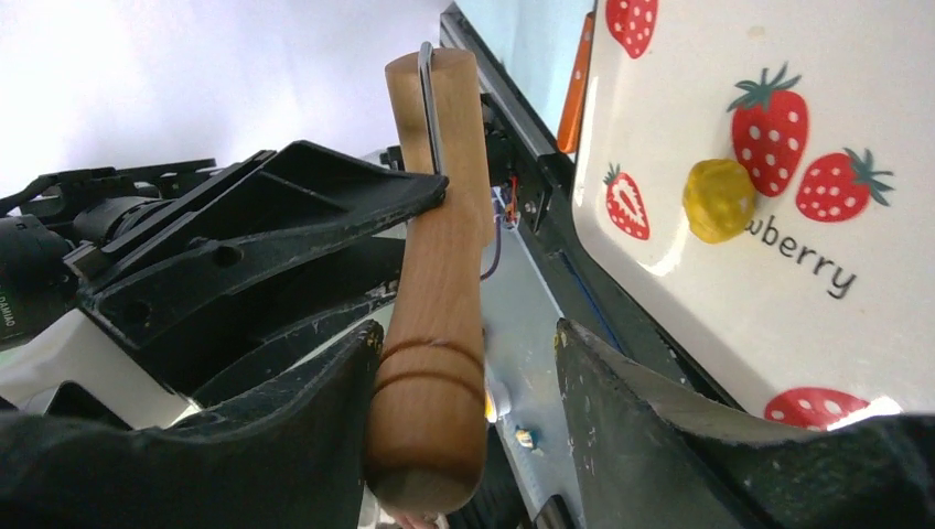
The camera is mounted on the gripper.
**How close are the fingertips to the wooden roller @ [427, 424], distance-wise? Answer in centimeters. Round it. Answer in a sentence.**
The distance from the fingertips to the wooden roller @ [427, 424] is 5cm.

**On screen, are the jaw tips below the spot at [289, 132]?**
Yes.

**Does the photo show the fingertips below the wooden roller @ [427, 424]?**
No.

